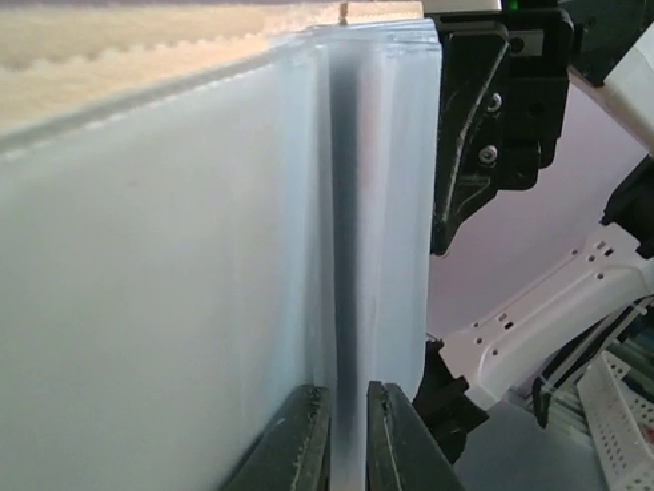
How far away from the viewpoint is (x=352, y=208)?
9.9 cm

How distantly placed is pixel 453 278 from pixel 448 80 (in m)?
0.649

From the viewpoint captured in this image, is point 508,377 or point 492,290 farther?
point 492,290

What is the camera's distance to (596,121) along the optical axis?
66.8cm

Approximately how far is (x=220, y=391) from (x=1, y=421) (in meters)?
0.030

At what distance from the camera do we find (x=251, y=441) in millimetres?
84

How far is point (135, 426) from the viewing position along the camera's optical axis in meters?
0.064

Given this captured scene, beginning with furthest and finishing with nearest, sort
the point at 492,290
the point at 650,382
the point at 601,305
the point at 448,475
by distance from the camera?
the point at 650,382
the point at 492,290
the point at 601,305
the point at 448,475

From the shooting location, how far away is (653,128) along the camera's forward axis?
334mm

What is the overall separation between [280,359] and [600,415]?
2.941 feet

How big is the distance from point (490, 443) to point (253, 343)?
678mm

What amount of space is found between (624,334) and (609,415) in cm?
59.0

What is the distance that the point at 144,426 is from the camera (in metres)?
0.065

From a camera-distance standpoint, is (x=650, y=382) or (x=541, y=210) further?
(x=650, y=382)

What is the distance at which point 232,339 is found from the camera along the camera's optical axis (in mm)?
78

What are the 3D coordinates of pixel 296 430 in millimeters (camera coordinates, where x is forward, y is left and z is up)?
(75, 4, -26)

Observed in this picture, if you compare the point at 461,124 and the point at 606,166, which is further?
the point at 606,166

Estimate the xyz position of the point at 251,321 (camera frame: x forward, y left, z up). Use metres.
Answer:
(0.081, 0.012, -0.012)

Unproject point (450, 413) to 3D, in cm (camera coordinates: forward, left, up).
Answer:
(45.5, -10.8, -14.6)

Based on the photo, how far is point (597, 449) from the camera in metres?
0.784

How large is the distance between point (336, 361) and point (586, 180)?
2.309ft

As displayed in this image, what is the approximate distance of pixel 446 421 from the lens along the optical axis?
1.503 ft

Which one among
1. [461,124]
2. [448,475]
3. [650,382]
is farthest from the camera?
[650,382]
